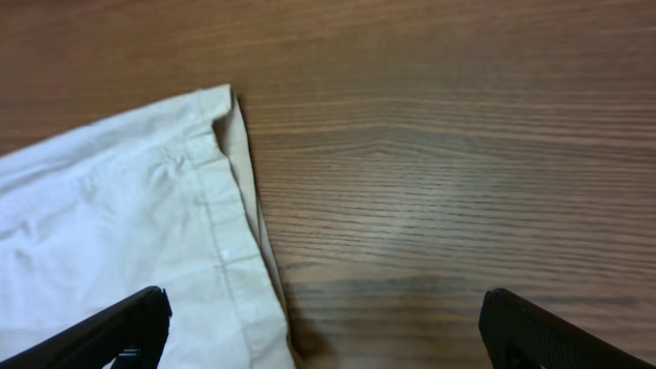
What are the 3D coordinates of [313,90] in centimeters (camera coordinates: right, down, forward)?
(-1.2, -7.5, 26.8)

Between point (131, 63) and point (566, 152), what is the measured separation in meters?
0.37

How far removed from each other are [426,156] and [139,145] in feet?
0.80

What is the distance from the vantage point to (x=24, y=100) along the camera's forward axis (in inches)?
13.50

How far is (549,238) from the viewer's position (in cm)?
20.8

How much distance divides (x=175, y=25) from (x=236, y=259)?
0.23 metres

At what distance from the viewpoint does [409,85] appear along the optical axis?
25.0 cm

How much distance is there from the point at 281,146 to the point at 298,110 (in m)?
0.03

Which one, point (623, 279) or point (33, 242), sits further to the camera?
point (33, 242)

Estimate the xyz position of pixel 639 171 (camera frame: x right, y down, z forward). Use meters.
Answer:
(0.190, -0.008, 0.204)

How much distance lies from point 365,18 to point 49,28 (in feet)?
1.14

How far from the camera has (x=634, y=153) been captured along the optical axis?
207 mm

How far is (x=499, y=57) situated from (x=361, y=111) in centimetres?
10.5

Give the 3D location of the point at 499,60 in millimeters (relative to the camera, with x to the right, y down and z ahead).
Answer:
(122, -89, 238)

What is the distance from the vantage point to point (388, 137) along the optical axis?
0.804ft

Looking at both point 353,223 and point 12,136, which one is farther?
point 12,136

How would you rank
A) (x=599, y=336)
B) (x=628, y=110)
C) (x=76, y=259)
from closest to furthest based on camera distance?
1. (x=599, y=336)
2. (x=628, y=110)
3. (x=76, y=259)

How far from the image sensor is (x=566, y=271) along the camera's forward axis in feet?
0.66

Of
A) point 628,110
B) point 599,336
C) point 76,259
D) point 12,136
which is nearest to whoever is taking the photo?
point 599,336

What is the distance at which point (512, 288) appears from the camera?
0.21 m

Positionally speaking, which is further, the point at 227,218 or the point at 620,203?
the point at 227,218

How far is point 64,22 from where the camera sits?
1.165 feet

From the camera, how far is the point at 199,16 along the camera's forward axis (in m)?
0.31
